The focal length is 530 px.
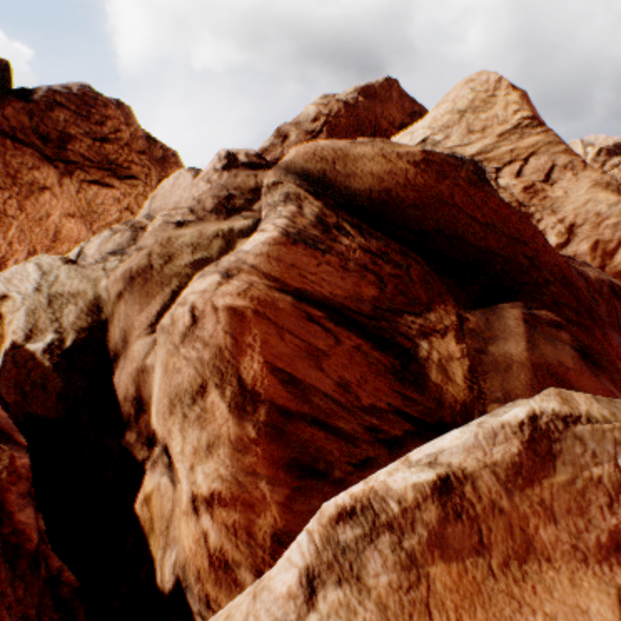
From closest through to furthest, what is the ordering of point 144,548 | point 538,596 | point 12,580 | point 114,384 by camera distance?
point 538,596 < point 12,580 < point 144,548 < point 114,384

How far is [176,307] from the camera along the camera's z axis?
792 cm

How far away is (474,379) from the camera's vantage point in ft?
26.6

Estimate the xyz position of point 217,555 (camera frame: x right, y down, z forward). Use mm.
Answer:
(-1061, 2830, 5961)

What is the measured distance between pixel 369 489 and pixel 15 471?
418 centimetres

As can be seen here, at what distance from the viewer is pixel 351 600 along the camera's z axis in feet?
12.2

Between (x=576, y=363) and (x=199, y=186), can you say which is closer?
(x=576, y=363)

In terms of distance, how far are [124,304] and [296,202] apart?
3.96 meters

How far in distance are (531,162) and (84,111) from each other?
29.8m

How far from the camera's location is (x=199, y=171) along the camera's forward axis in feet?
54.3

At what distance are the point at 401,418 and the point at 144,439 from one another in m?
5.14

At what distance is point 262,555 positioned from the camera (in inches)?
229

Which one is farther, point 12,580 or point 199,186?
point 199,186

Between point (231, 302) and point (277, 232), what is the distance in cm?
251

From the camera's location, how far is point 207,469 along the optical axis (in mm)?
6351

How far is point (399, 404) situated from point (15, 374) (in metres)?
7.77

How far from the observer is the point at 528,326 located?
875 centimetres

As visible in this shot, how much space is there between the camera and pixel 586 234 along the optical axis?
33587mm

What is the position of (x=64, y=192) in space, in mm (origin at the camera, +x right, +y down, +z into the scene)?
(-13401, -6240, 31740)

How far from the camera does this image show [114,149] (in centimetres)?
3538

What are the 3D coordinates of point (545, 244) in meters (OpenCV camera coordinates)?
(4.73, -1.29, 10.61)

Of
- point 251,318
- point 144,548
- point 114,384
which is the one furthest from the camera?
point 114,384
